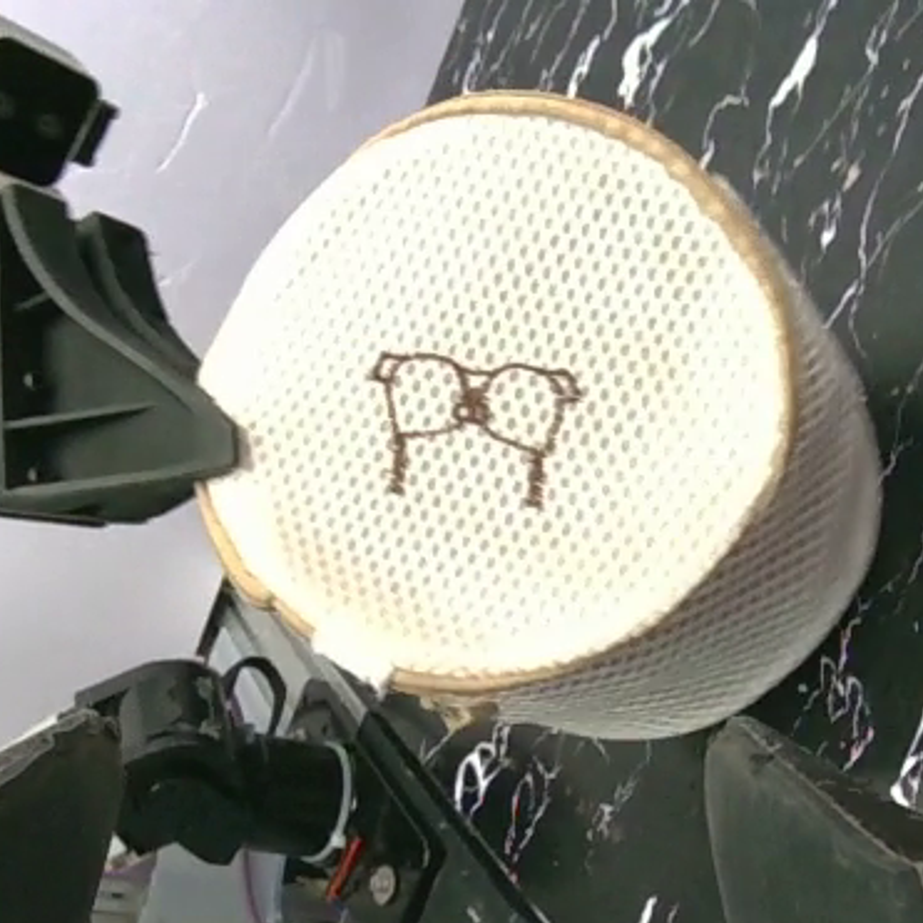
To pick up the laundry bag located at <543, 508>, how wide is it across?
approx. 7.4 inches
